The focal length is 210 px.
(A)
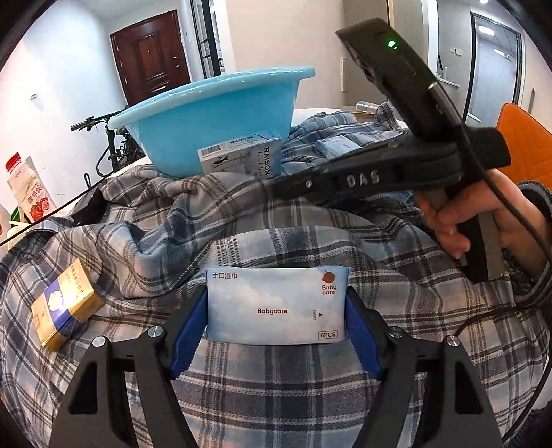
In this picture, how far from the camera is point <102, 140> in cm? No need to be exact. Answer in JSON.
{"answer_cm": 137}
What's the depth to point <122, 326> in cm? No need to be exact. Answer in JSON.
{"answer_cm": 13}
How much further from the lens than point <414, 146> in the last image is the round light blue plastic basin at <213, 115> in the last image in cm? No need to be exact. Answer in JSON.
{"answer_cm": 9}
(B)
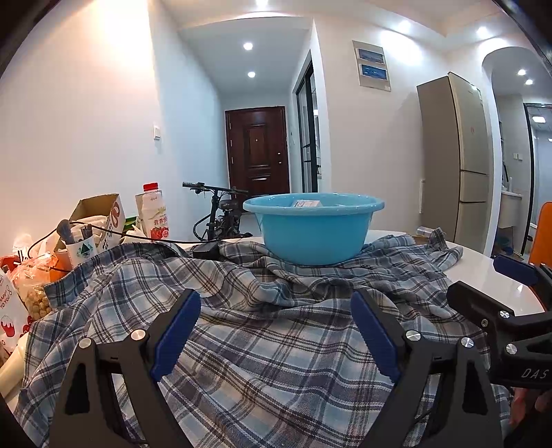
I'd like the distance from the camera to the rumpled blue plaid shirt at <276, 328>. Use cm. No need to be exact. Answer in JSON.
{"answer_cm": 25}
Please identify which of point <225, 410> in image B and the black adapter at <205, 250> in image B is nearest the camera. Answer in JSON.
{"answer": "point <225, 410> in image B"}
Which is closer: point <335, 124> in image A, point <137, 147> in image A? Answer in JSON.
{"answer": "point <335, 124> in image A"}
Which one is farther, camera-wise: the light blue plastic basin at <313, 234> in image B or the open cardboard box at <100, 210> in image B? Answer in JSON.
{"answer": "open cardboard box"}
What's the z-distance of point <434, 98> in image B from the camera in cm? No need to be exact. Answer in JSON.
{"answer_cm": 113}
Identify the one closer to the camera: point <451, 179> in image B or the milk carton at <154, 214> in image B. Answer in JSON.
{"answer": "milk carton at <154, 214> in image B"}
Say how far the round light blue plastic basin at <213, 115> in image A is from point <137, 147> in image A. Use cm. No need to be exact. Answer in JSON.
{"answer_cm": 171}
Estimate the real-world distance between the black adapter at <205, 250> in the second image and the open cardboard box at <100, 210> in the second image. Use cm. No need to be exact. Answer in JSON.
{"answer_cm": 35}
